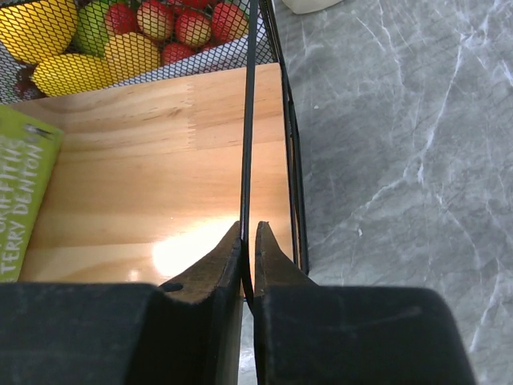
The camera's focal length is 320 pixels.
(1) how far ahead of the gripper tips is the green book along its axis
Roughly is fine.
Solution: 8 centimetres.
(2) How far do I shift left or right to line up with the green book? Roughly is fine.
Solution: Left 15 centimetres.
